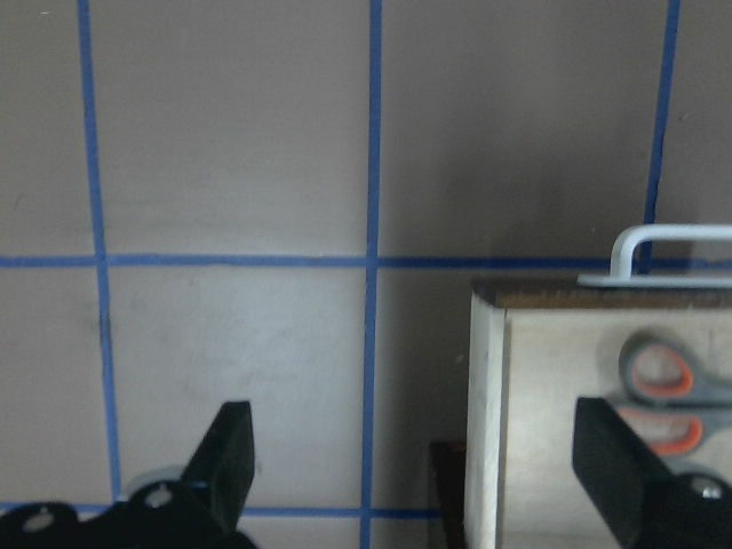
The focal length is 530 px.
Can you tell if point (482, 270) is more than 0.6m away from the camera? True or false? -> false
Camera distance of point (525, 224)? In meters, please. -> 0.464m
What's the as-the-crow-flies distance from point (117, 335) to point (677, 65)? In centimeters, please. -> 54.3cm
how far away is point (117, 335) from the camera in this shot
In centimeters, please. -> 47.7cm
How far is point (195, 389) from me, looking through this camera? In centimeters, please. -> 48.2cm
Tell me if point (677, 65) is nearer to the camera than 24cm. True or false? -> false
